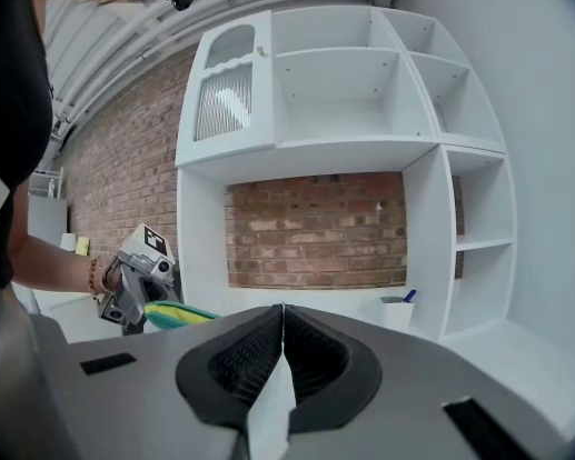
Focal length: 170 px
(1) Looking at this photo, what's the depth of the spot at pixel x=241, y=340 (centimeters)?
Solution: roughly 6.5 centimeters
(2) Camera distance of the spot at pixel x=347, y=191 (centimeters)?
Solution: roughly 64.7 centimeters
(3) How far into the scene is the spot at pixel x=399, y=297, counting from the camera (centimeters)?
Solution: roughly 49.8 centimeters
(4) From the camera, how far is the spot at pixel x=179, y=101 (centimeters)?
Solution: roughly 77.8 centimeters
